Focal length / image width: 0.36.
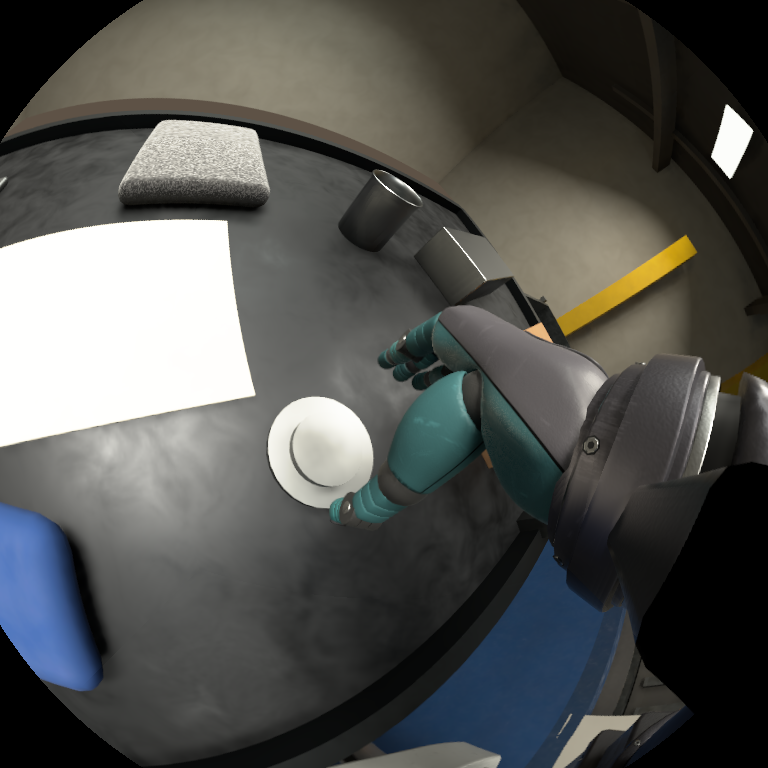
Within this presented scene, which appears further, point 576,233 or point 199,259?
point 576,233

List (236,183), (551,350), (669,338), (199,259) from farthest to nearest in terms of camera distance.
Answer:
(669,338) > (236,183) > (199,259) > (551,350)

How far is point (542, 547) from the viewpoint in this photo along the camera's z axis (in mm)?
317

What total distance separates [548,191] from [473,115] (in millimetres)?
2245

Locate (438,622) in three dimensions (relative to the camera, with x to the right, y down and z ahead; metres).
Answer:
(0.059, 0.260, 0.213)

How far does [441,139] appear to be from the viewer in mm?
3978

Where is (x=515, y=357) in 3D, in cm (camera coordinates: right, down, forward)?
(3.6, -0.7, 6.9)

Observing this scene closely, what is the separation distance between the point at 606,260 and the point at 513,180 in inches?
96.61

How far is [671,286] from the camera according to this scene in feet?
7.90

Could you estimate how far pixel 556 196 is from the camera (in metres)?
3.50

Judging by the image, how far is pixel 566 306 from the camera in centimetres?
394.8

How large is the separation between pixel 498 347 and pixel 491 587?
0.32 m

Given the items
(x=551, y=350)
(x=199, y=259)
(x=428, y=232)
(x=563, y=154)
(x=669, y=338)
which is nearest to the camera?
(x=551, y=350)

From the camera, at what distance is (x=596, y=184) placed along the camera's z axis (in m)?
2.86

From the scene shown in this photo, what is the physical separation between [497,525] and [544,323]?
3.46 metres

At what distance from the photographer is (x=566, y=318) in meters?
3.55

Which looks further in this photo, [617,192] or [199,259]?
[617,192]

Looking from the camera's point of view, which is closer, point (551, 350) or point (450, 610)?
point (551, 350)

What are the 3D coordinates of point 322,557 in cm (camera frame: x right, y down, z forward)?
(-5.1, 14.3, 19.0)

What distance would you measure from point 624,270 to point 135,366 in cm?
539.6

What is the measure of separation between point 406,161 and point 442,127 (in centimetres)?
111.3

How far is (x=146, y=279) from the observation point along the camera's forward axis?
179mm

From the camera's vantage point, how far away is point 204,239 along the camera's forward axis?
0.23m
